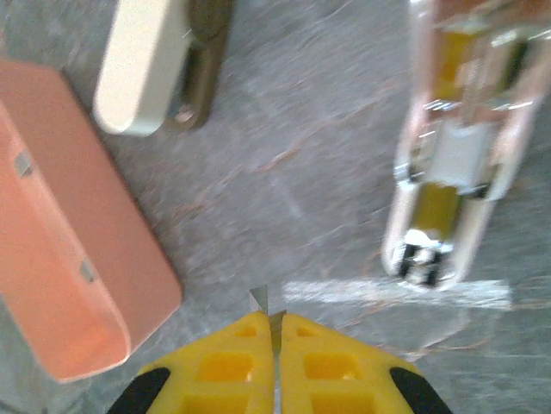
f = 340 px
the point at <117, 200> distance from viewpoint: 189 millimeters
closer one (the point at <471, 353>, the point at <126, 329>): the point at <471, 353>
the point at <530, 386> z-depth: 118 millimeters
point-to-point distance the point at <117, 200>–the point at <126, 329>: 70 millimeters
